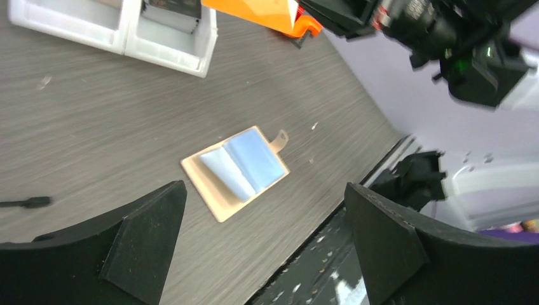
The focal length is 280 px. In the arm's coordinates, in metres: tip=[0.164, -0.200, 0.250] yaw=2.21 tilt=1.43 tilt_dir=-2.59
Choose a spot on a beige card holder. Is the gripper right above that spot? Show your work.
Beige card holder: pixel (223, 203)
Going straight down, the gripper lands at: (166, 256)
Offset right in the picture ≈ 0.064 m
Offset up in the picture ≈ 0.078 m
Picture right, in the arm's axes = (cos(yaw), sin(yaw)) = (cos(2.21), sin(2.21)) = (-0.597, 0.803)
Picture up, in the arm's axes = (-sin(yaw), cos(yaw)) = (-0.803, -0.597)
Move = offset right · picture right + offset up · picture up = 0.064 · (-0.597, 0.803) + 0.078 · (-0.803, -0.597) = (-0.101, 0.005) m
Goal = tip + move = (0.164, -0.200) + (-0.101, 0.005) = (0.063, -0.195) m
Distance to move = √((-0.101)² + 0.005²) = 0.101 m
Lined up (within 0.02 m)? 0.101 ≥ 0.02, so no
